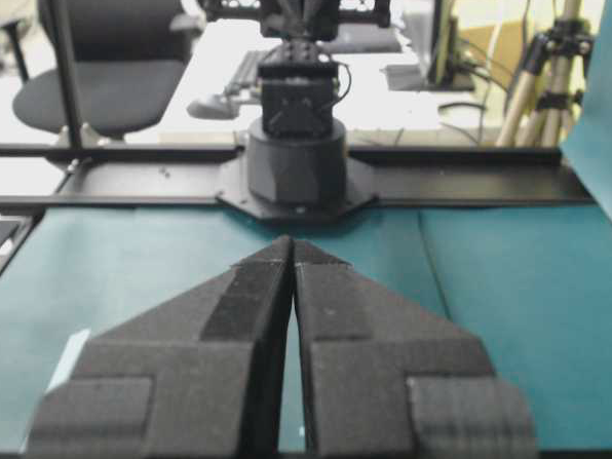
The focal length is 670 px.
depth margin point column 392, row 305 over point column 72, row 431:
3 cm
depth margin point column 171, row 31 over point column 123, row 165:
107 cm
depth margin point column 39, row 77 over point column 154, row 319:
197 cm
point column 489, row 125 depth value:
114 cm
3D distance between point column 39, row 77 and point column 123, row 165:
141 cm
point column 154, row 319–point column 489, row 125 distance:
111 cm
